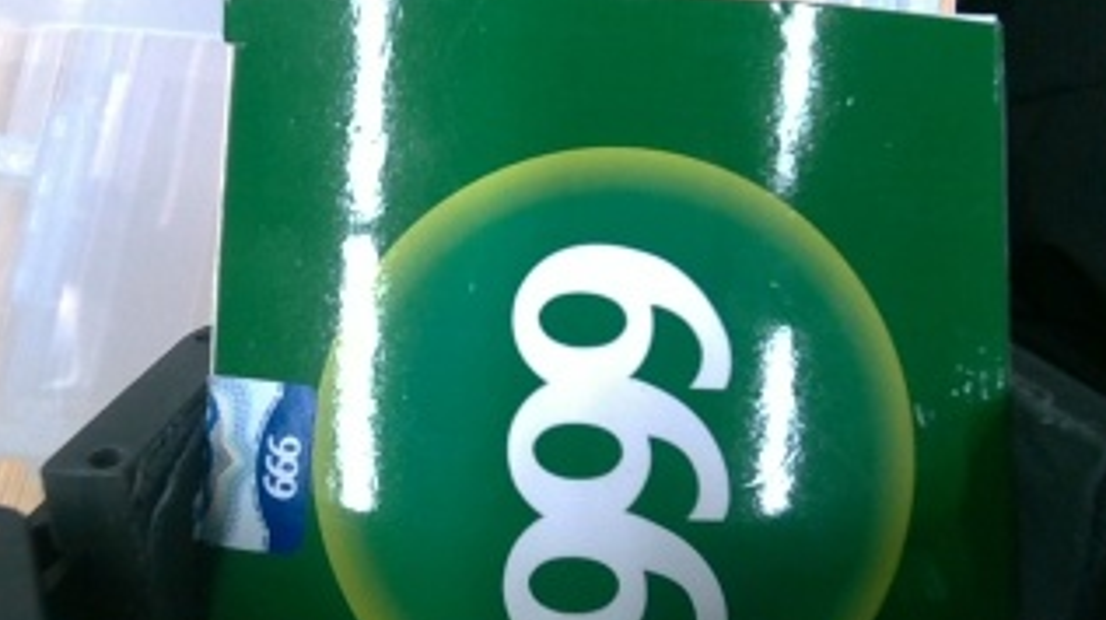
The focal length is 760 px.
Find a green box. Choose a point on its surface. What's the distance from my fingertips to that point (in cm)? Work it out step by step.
Where the fingertips would meet: pixel (565, 359), depth ~ 11.4 cm
Green box: pixel (610, 485), depth ~ 7.1 cm
Ahead = object depth - fingertip depth = 7.1 - 11.4 = -4.3 cm
Right of the fingertips ~ 0.1 cm
Down from the fingertips ~ 0.9 cm
Distance = sqrt(ahead**2 + right**2 + down**2) = sqrt((-4.3)**2 + 0.1**2 + 0.9**2) = 4.4 cm
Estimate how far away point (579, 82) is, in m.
0.073
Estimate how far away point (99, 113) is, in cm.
30.4
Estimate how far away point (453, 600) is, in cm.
7.2
